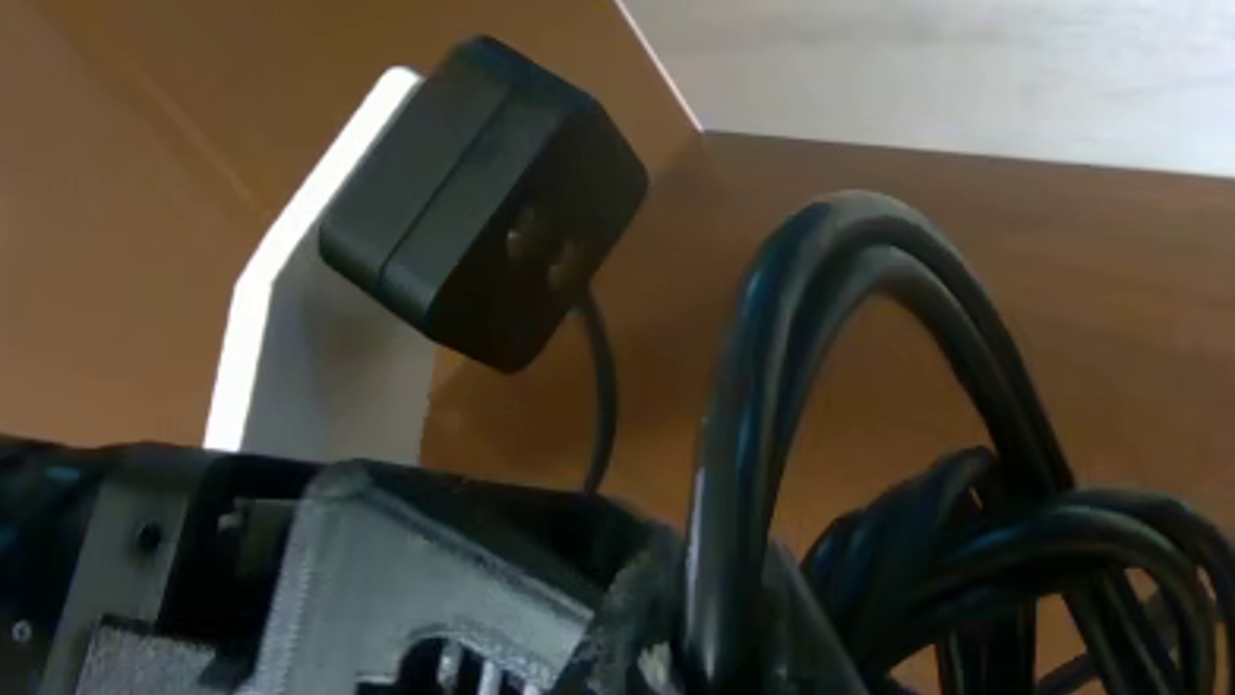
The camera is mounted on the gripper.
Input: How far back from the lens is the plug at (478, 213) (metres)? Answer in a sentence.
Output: The plug at (478, 213) sits about 0.15 m away.
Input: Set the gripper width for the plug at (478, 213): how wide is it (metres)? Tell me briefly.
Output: Close to 0.04 m.
